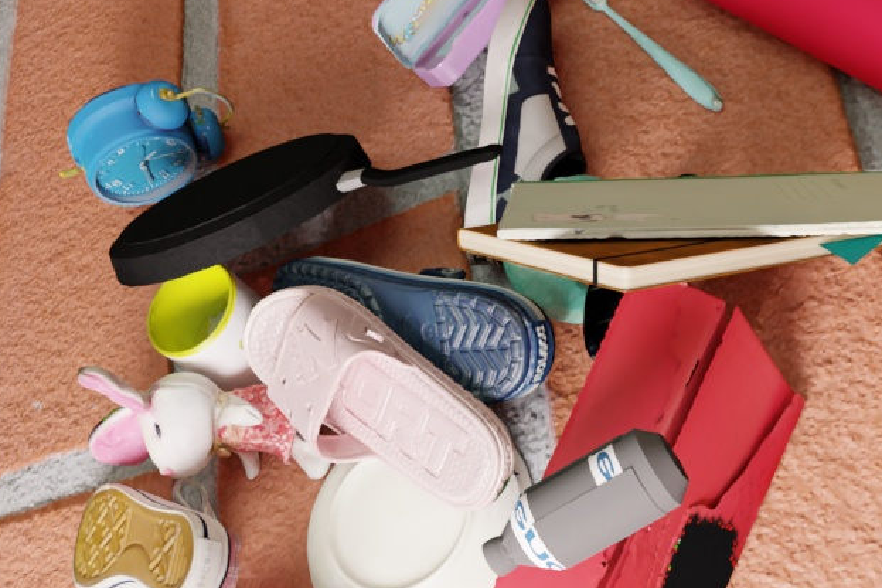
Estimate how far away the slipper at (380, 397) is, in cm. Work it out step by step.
Edge pixels: (253, 306), (492, 501)
True span across the view ≈ 21.1 cm
Span in the image = √((492 − 253)² + (501 − 306)²) = 308 px
Focal length ≈ 1300 px
Depth = focal length × true span ÷ span in the image = 1300 × 21.1 ÷ 308 = 89.1 cm
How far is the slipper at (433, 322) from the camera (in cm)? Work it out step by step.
Edge pixels: (291, 261), (535, 390)
True span across the view ≈ 20.1 cm
Span in the image = √((535 − 291)² + (390 − 261)²) = 276 px
Depth = focal length × true span ÷ span in the image = 1300 × 20.1 ÷ 276 = 94.7 cm
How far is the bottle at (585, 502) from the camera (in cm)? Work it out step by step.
Edge pixels: (487, 564), (677, 457)
True span across the view ≈ 11.2 cm
Span in the image = √((677 − 487)² + (564 − 457)²) = 218 px
Depth = focal length × true span ÷ span in the image = 1300 × 11.2 ÷ 218 = 66.8 cm
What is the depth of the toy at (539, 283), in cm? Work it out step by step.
Edge pixels: (569, 175), (556, 321)
True span across the view ≈ 10.2 cm
Span in the image = √((569 − 556)² + (321 − 175)²) = 147 px
Depth = focal length × true span ÷ span in the image = 1300 × 10.2 ÷ 147 = 90.2 cm
